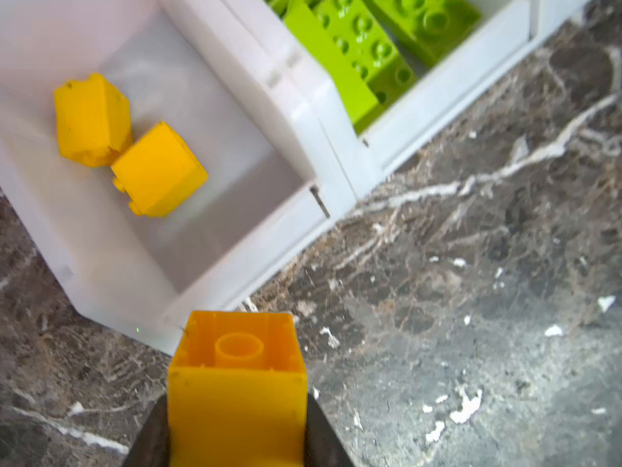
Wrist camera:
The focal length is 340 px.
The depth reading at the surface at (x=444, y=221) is 21 centimetres.
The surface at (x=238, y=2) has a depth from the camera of 13 centimetres.
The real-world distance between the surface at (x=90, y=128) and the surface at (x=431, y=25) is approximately 19 centimetres.
